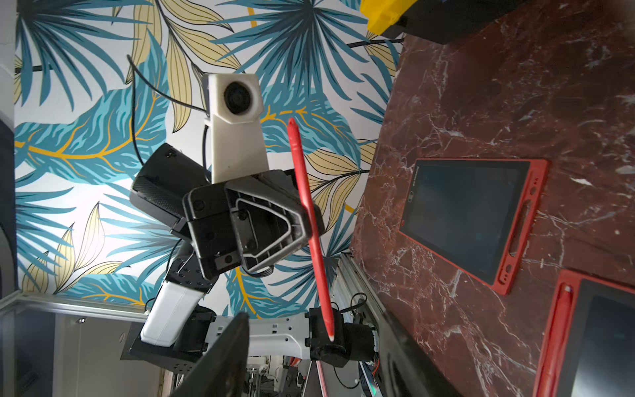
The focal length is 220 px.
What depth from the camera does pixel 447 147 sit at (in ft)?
1.23

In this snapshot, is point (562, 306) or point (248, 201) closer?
point (248, 201)

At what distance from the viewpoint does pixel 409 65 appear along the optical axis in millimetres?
544

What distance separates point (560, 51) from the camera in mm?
239

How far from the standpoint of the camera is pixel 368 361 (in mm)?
443

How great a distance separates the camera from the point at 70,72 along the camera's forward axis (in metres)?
0.55

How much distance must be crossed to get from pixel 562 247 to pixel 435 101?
0.30 meters

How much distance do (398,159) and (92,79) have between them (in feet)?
2.55

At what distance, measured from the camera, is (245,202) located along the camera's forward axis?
157 mm

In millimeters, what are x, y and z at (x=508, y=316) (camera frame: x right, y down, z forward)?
(214, 123, 243)

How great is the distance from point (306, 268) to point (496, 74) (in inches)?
25.96

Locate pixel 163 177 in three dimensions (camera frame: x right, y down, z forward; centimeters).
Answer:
(-14.1, -1.6, 21.2)

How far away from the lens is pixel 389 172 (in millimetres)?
549

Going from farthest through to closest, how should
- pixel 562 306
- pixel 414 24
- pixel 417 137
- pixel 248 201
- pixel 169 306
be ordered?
pixel 417 137 > pixel 414 24 > pixel 169 306 > pixel 562 306 > pixel 248 201

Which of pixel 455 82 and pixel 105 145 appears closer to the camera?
pixel 455 82

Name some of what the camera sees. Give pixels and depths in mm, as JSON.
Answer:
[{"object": "thin red stylus", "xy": [317, 257], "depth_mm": 119}]

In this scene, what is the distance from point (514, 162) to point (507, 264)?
0.11 meters

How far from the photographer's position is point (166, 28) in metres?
0.56
